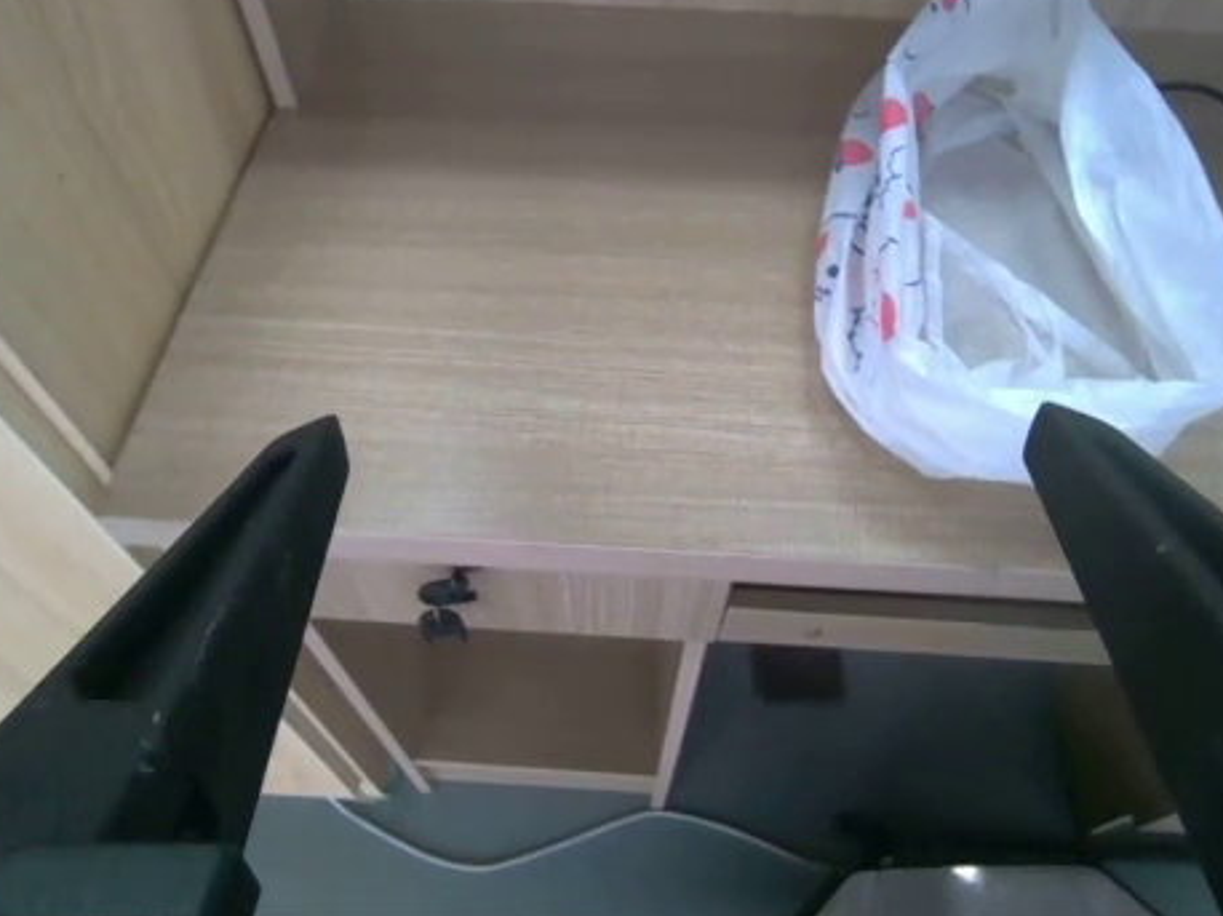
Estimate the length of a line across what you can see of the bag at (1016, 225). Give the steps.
Actual span ≈ 21.2 cm
Edge pixels: (818, 269), (1209, 183)
Span in pixels = √((1209 - 818)² + (269 - 183)²) = 400 px
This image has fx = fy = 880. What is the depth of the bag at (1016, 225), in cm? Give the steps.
Distance from the camera = focal length × actual span / span in pixels = 880 × 21.2 / 400 = 46.6 cm
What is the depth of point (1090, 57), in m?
0.490
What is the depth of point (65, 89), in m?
0.393
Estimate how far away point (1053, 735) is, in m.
1.090
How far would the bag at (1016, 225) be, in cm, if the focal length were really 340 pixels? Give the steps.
Distance from the camera = focal length × actual span / span in pixels = 340 × 21.2 / 400 = 18.0 cm
